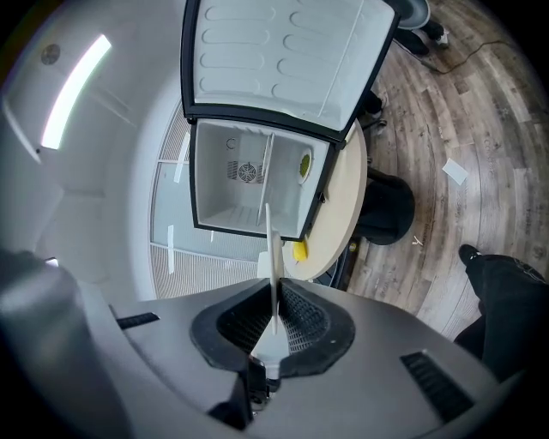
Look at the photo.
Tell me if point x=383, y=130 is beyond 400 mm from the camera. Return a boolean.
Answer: True
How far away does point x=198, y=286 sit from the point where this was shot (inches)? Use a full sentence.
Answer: The camera sees point x=198, y=286 at a depth of 58.3 in.
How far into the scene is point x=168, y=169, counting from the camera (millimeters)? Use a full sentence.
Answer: The distance between the lens and point x=168, y=169 is 1350 mm.
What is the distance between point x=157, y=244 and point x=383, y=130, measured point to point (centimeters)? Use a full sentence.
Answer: The 3D distance between point x=157, y=244 and point x=383, y=130 comes to 287.6 cm.
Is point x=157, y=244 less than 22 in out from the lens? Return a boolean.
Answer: False
